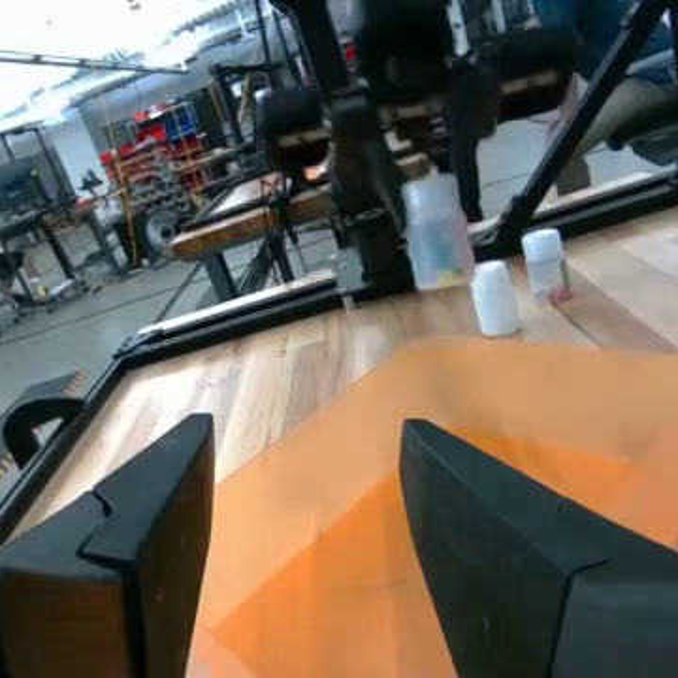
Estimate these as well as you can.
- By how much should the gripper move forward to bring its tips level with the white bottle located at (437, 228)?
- 28.0 centimeters from the fingertips.
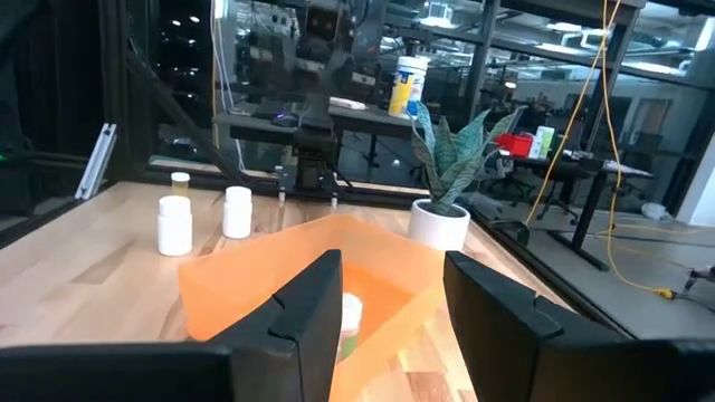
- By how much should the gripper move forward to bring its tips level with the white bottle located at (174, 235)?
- 31.4 centimeters from the fingertips.
